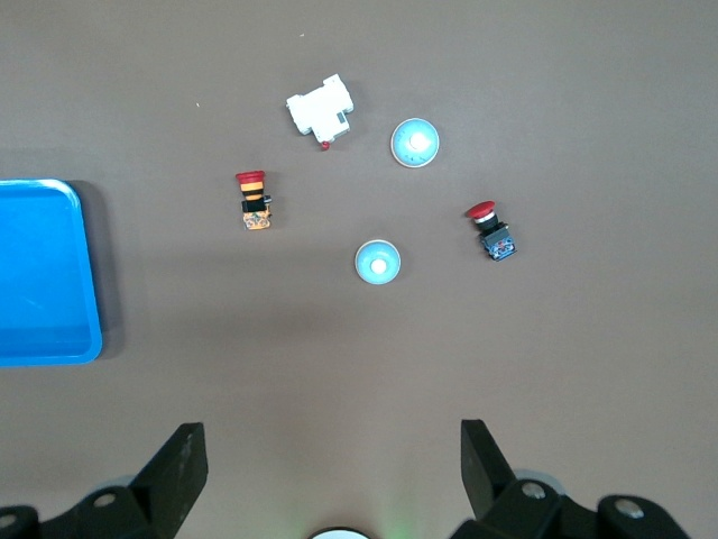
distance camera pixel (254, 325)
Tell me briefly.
It's roughly 64 cm from the lens.
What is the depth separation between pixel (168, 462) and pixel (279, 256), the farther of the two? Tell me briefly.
Just about 50 cm.
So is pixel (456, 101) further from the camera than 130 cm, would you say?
no
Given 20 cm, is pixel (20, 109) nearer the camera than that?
no
